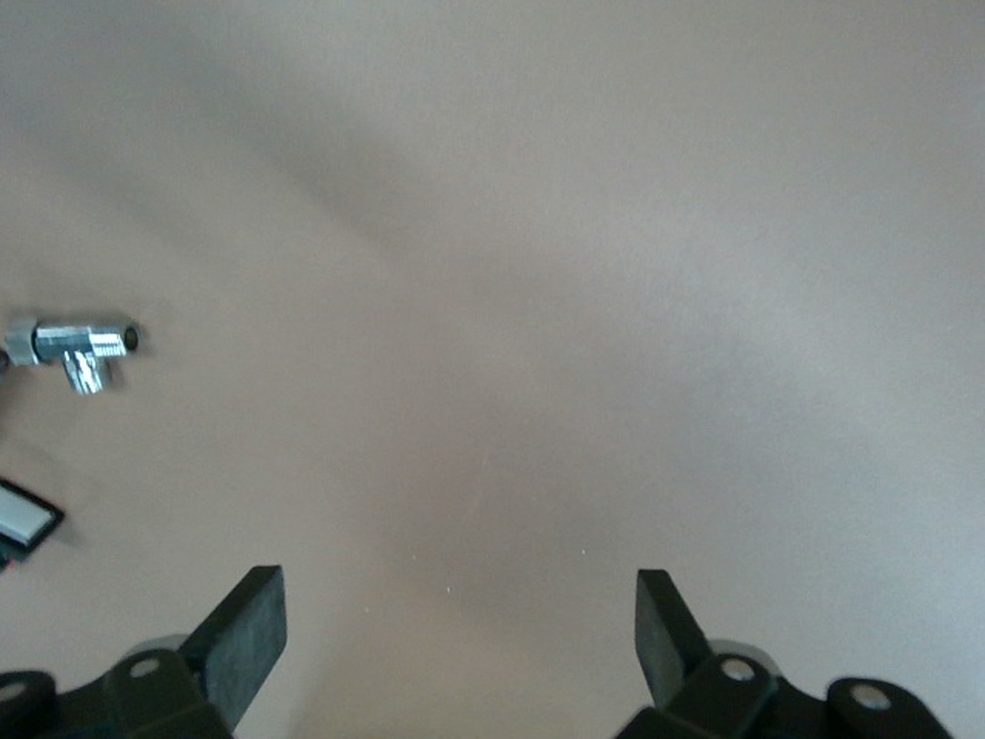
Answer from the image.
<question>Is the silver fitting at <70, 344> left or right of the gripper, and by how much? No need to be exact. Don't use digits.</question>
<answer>Left by two hundred fifteen millimetres</answer>
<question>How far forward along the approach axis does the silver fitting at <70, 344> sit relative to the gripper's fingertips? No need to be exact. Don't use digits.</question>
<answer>One hundred fifty-three millimetres</answer>
